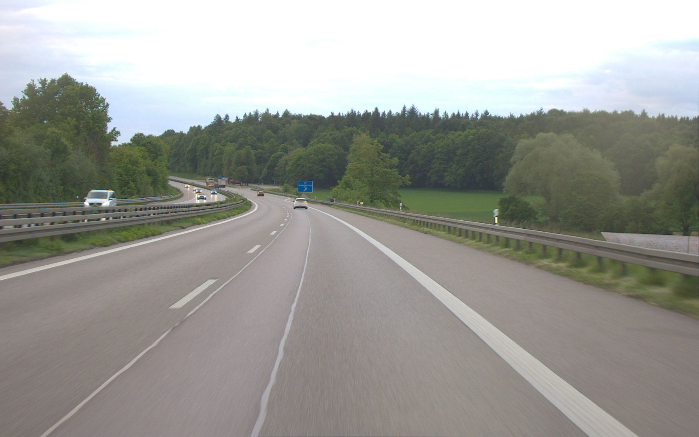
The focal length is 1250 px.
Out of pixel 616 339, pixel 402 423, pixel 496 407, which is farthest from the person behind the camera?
pixel 616 339

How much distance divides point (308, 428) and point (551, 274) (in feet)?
55.5

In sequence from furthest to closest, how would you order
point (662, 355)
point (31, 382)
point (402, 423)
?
1. point (662, 355)
2. point (31, 382)
3. point (402, 423)

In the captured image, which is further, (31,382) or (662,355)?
(662,355)

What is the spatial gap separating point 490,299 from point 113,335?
6787 mm

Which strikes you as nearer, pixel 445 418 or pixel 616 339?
pixel 445 418

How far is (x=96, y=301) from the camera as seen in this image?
1758 cm

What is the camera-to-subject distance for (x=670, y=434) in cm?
805

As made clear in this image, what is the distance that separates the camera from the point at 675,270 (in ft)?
66.4

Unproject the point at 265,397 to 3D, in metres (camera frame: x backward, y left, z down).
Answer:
(-9.45, 0.62, 1.38)

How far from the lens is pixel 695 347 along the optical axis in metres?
12.7

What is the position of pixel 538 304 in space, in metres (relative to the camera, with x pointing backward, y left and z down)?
(-17.57, -2.69, 1.27)

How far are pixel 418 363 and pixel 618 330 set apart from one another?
391 cm

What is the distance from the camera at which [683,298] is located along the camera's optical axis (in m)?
18.1

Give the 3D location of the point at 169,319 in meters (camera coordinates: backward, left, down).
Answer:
(-15.10, 2.16, 1.27)

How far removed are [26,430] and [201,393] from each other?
179cm

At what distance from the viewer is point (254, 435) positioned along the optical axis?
7840 mm

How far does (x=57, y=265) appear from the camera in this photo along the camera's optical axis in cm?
2573

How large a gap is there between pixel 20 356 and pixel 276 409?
3.71 metres

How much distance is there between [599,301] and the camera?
18295 millimetres

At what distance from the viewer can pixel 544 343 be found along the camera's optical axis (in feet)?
42.5

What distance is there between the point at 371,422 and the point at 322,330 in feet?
18.7
